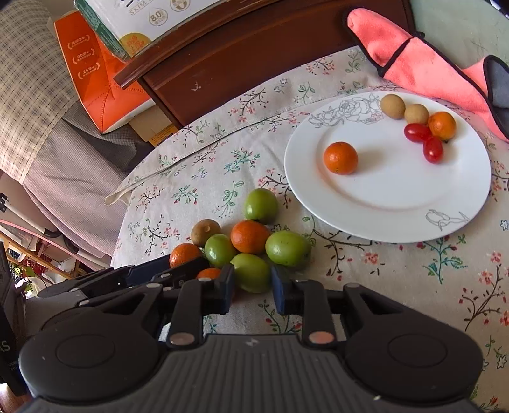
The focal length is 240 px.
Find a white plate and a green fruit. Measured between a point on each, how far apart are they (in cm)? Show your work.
White plate: pixel (391, 219), depth: about 14.8 cm
Green fruit: pixel (251, 272), depth: about 13.7 cm
Difference across the image: about 10.4 cm
Depth difference = 14.8 - 13.7 = 1.1 cm
Total distance = sqrt(difference across the image^2 + depth difference^2) = sqrt(10.4^2 + 1.1^2) = 10.5 cm
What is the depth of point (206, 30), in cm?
23.7
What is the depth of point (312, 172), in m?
0.21
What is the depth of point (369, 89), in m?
0.26
